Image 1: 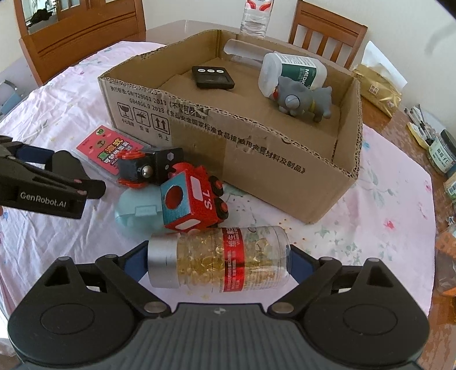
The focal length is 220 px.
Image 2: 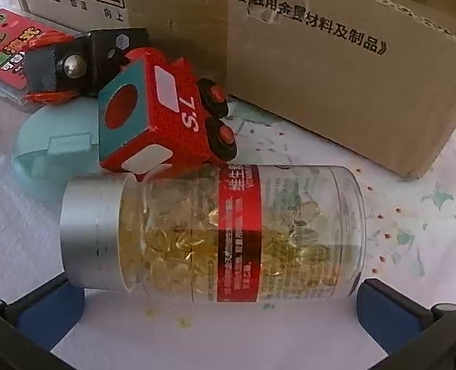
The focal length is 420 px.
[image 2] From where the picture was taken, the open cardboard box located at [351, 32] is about 13.3 centimetres away.
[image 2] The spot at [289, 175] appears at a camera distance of 12.0 centimetres.
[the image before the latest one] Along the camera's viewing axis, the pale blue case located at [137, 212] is 15.7 centimetres out.
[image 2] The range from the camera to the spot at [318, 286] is 11.5 centimetres.
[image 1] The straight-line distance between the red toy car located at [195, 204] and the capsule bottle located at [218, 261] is 4.2 centimetres.
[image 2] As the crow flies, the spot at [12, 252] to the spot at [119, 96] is 7.7 centimetres.
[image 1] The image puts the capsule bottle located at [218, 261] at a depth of 11.3 centimetres.
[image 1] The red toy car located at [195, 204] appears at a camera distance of 13.8 centimetres.
